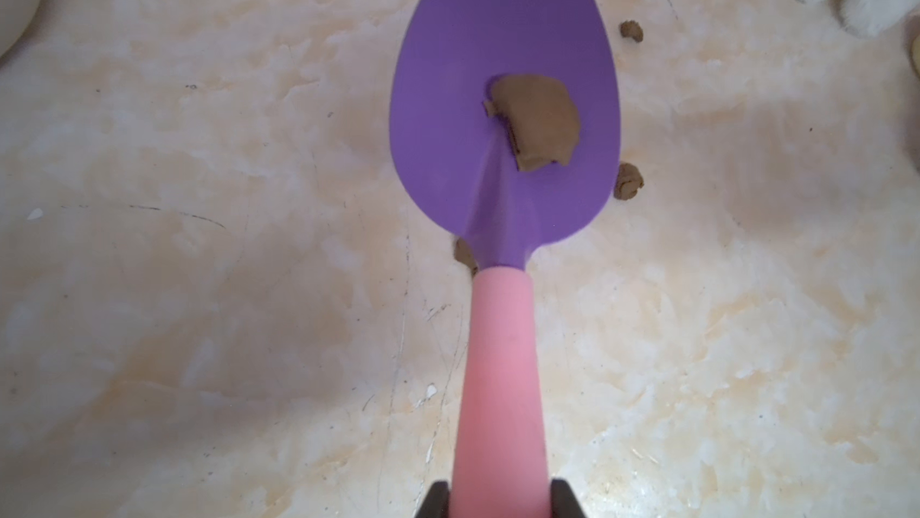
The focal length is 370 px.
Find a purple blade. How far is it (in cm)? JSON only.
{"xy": [493, 24], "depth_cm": 11.5}
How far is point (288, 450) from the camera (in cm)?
19.7
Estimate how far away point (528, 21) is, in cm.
11.5
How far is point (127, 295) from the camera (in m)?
0.193
